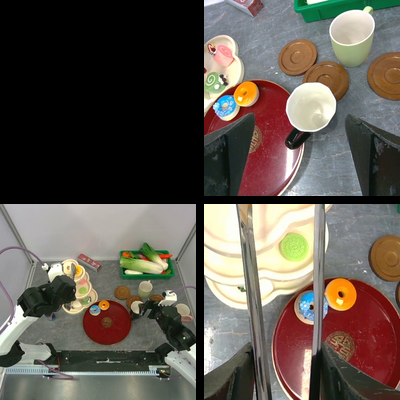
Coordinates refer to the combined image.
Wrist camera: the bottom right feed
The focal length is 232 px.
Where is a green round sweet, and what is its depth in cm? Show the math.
Position in the image: (294, 246)
Edge pixels: (279, 247), (308, 247)
Apparent size = 308 − 279 = 29 px
Actual size ≈ 4.5 cm
Distance from the camera = focal length × actual size / apparent size = 232 × 4.5 / 29 = 36.0 cm
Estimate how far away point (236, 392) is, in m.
0.091
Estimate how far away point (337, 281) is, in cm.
48.4
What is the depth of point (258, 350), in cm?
13.2
